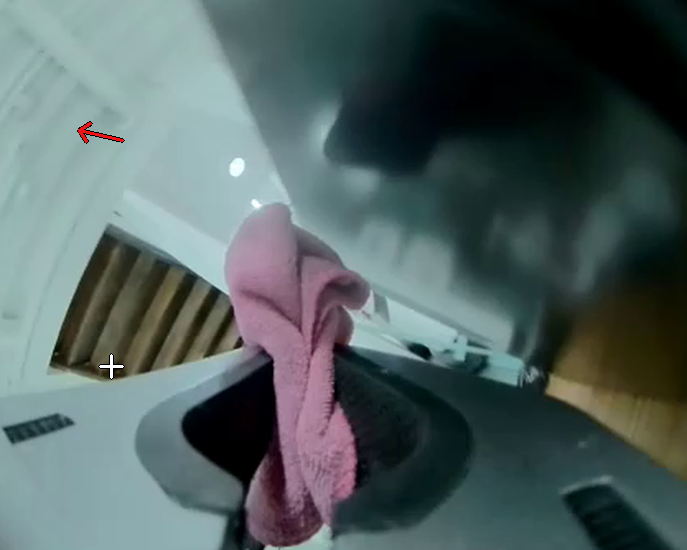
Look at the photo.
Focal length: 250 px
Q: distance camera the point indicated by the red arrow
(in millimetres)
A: 816
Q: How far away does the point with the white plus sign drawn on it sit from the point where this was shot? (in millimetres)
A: 1610
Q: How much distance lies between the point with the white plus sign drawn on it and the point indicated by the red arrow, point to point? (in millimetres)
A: 1924
